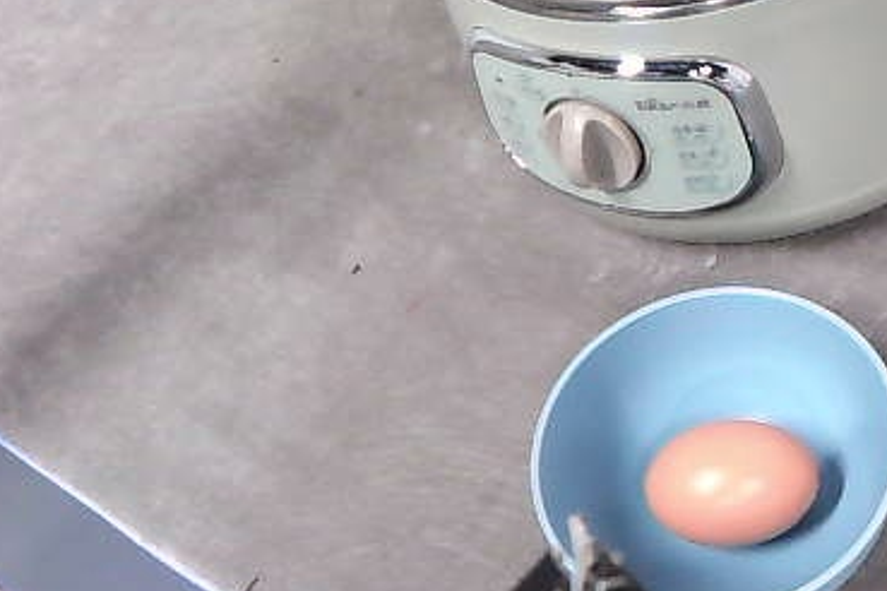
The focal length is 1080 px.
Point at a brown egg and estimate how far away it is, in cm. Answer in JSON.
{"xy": [739, 479], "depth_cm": 34.8}
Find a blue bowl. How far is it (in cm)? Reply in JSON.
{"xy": [729, 351], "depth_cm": 39.0}
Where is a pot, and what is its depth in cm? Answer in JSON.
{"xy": [743, 10], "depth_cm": 33.5}
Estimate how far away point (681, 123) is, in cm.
36.7
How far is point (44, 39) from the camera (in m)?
0.714
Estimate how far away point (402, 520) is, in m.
0.434
